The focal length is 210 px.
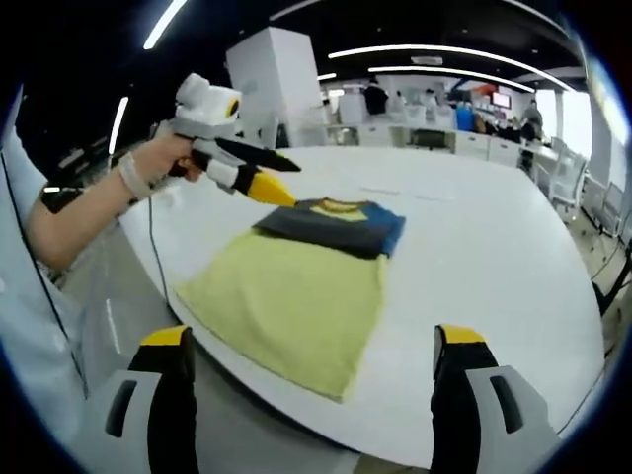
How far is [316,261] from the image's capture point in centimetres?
38.5

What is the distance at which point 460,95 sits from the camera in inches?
134.48

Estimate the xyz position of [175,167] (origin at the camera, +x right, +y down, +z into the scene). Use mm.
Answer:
(-177, -91, 218)

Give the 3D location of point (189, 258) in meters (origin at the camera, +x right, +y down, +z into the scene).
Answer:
(-0.313, 0.051, 0.467)

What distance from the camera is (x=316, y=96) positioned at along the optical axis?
2.909m

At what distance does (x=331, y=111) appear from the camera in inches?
96.79

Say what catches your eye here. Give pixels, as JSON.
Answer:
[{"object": "white table", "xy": [494, 257]}]

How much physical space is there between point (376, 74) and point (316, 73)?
4.166 m

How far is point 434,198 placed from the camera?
50.5cm

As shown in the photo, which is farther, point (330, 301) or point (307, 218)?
point (307, 218)

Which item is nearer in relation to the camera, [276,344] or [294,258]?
[276,344]

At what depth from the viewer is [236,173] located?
0.181 m

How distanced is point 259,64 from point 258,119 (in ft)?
3.063

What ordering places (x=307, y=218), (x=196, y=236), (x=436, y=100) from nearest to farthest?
(x=307, y=218), (x=196, y=236), (x=436, y=100)

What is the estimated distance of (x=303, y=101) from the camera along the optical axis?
2.725m

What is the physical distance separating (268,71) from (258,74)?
200mm

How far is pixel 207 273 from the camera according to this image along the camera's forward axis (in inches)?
15.89

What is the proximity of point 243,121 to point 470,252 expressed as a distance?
3.639 meters
